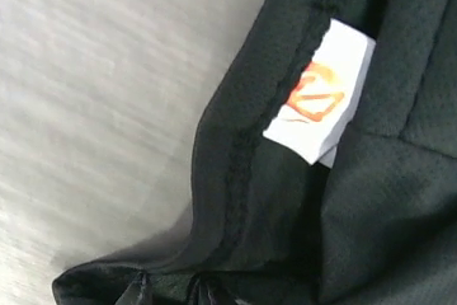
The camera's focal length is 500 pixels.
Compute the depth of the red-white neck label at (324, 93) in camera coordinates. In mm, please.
The estimated depth of the red-white neck label at (324, 93) from the camera is 110 mm.
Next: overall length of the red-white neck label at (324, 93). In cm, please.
Tip to tip, the red-white neck label at (324, 93) measures about 3.0 cm.
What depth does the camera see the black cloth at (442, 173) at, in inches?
Along the camera's viewing axis, the black cloth at (442, 173) is 4.5 in out.
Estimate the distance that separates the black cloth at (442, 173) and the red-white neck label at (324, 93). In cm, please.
The straight-line distance between the black cloth at (442, 173) and the red-white neck label at (324, 93) is 3.4 cm.
